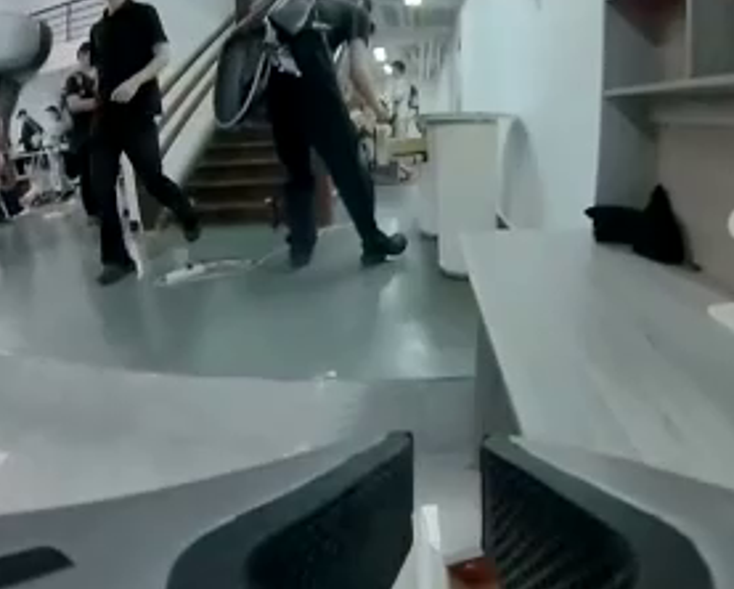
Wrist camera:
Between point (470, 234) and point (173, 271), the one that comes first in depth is point (470, 234).
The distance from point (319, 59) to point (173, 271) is 1.3 m.
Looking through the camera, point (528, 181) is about 1.8 m away.
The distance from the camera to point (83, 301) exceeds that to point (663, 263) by 1.2 m.
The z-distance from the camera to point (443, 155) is 1.7 m.
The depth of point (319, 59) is 1.7 m.
